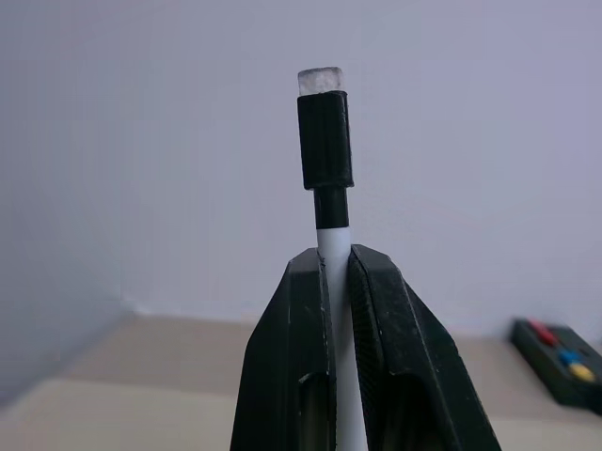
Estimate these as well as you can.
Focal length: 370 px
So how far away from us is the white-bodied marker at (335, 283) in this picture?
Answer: 9.4 cm
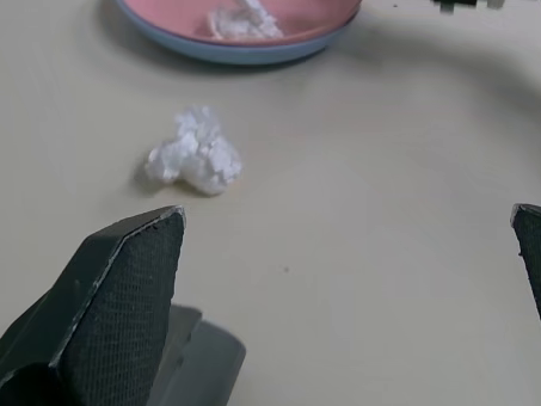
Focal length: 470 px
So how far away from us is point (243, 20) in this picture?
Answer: 34.4 cm
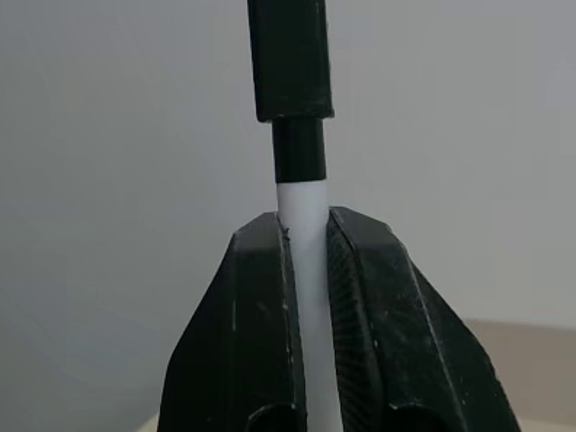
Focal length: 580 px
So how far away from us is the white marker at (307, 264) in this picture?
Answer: 9.4 cm
